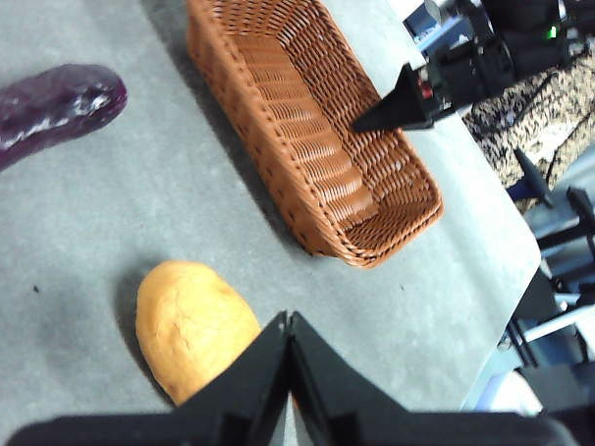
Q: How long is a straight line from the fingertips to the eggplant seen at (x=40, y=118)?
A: The gap is 202 millimetres.
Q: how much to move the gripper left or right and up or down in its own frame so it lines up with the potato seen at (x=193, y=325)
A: The alignment correction needed for the potato seen at (x=193, y=325) in the tool frame is 48 millimetres to the left and 51 millimetres down.
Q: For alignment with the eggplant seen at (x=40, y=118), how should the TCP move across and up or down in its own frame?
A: Shift 137 millimetres to the left and 46 millimetres up.
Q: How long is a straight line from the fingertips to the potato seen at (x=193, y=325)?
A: The gap is 109 millimetres.
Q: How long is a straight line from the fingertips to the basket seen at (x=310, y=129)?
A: The gap is 362 millimetres.
